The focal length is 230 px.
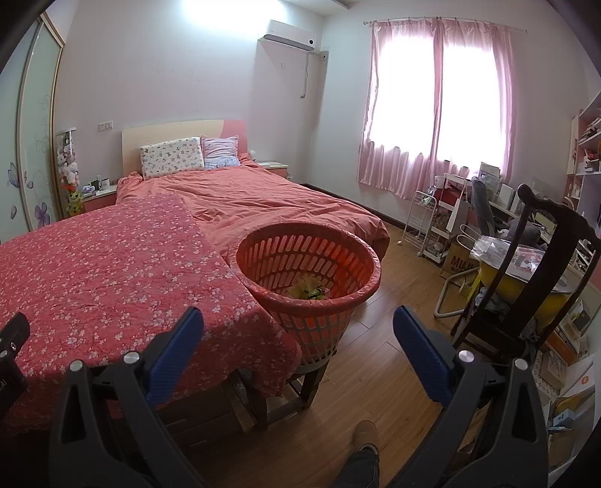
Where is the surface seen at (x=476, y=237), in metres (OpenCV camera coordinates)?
(1.392, -0.061, 1.424)

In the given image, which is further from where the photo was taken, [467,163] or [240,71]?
[240,71]

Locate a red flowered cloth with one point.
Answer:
[113,263]

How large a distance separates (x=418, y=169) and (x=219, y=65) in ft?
8.388

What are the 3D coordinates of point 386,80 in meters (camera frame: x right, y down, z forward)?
(1.016, -1.923, 2.050)

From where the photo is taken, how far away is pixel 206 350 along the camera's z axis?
0.793 ft

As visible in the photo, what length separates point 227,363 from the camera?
0.266 metres

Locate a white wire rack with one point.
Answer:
(425, 225)

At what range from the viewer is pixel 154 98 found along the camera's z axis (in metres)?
1.729

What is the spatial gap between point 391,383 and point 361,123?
277.1cm

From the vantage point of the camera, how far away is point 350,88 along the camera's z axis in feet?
8.176

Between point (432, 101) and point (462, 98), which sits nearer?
point (462, 98)

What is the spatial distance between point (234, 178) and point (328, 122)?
1.816m

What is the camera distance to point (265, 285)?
1.813 ft

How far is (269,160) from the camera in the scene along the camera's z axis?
301.4cm

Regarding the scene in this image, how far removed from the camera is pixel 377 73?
6.872 ft

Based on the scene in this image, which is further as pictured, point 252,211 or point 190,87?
point 190,87

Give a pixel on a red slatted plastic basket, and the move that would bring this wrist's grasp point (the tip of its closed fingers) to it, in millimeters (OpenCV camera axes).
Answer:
[353, 263], offset (115, 2, 360)

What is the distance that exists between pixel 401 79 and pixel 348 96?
84.0cm

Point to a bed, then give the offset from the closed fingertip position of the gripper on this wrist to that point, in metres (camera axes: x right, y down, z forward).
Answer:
(271, 199), offset (-0.183, -0.331, 1.320)

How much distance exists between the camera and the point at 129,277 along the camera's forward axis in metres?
0.279

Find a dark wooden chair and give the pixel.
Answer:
(526, 270)
